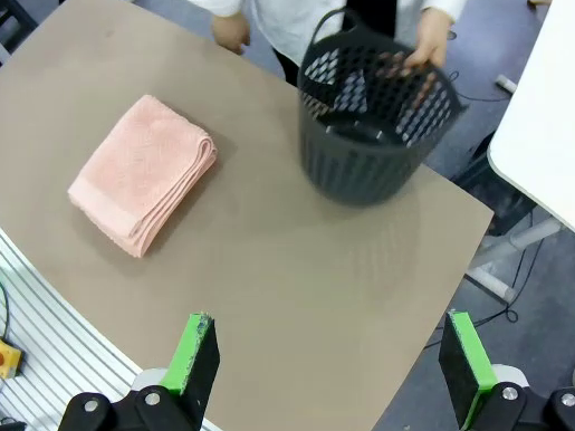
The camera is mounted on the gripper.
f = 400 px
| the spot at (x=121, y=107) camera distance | 30.8 inches. |
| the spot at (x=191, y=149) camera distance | 26.7 inches. |
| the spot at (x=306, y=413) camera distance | 24.0 inches. |
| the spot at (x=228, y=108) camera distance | 30.5 inches. |
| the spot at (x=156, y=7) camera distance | 78.3 inches. |
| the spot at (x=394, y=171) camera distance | 23.1 inches. |
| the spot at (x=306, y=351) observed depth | 25.2 inches. |
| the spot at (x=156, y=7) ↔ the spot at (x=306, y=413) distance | 85.7 inches. |
